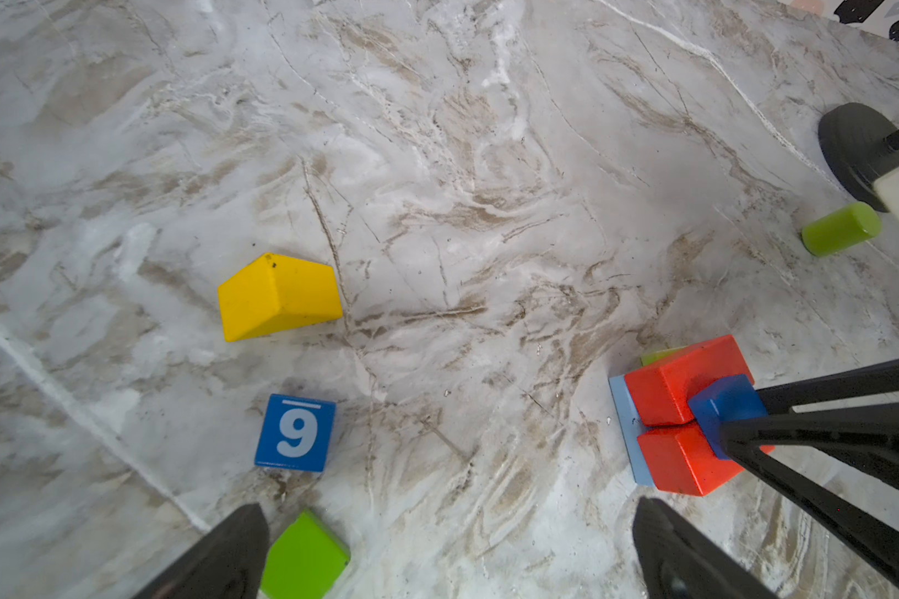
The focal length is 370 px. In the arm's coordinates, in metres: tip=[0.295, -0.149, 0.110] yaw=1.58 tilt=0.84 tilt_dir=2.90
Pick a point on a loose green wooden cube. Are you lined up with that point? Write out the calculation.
Loose green wooden cube: at (303, 562)
Going straight down, the gripper lands at: (396, 493)
Offset right in the picture ≈ -0.040 m
Offset up in the picture ≈ -0.024 m
Picture right, in the arm's axes = (cos(yaw), sin(yaw)) = (cos(1.58), sin(1.58)) = (-0.009, 1.000)
Picture up, in the arm's axes = (-sin(yaw), cos(yaw)) = (-1.000, -0.009)
Move = offset right × picture right + offset up × picture up = -0.040 × (-0.009, 1.000) + (-0.024) × (-1.000, -0.009) = (0.024, -0.040) m
New position = tip + move = (0.295, -0.149) + (0.024, -0.040) = (0.319, -0.189) m
Length of the move = √(0.024² + (-0.040)²) = 0.047 m
Lined up (within 0.02 m)? 0.047 ≥ 0.02, so no
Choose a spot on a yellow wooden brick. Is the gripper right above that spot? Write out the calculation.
Yellow wooden brick: at (277, 297)
Going straight down, the gripper lands at: (396, 493)
Offset right in the picture ≈ -0.062 m
Offset up in the picture ≈ 0.082 m
Picture right, in the arm's axes = (cos(yaw), sin(yaw)) = (cos(1.58), sin(1.58)) = (-0.009, 1.000)
Picture up, in the arm's axes = (-sin(yaw), cos(yaw)) = (-1.000, -0.009)
Move = offset right × picture right + offset up × picture up = -0.062 × (-0.009, 1.000) + 0.082 × (-1.000, -0.009) = (-0.081, -0.063) m
New position = tip + move = (0.295, -0.149) + (-0.081, -0.063) = (0.214, -0.212) m
Length of the move = √((-0.081)² + (-0.063)²) = 0.103 m
Lined up (within 0.02 m)? 0.103 ≥ 0.02, so no
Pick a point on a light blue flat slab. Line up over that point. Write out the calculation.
Light blue flat slab: at (627, 425)
Going straight down, the gripper lands at: (396, 493)
Offset right in the picture ≈ 0.137 m
Offset up in the picture ≈ 0.032 m
Picture right, in the arm's axes = (cos(yaw), sin(yaw)) = (cos(1.58), sin(1.58)) = (-0.009, 1.000)
Picture up, in the arm's axes = (-sin(yaw), cos(yaw)) = (-1.000, -0.009)
Move = offset right × picture right + offset up × picture up = 0.137 × (-0.009, 1.000) + 0.032 × (-1.000, -0.009) = (-0.033, 0.137) m
New position = tip + move = (0.295, -0.149) + (-0.033, 0.137) = (0.262, -0.012) m
Length of the move = √((-0.033)² + 0.137²) = 0.141 m
Lined up already (within 0.02 m)? 0.141 ≥ 0.02, so no
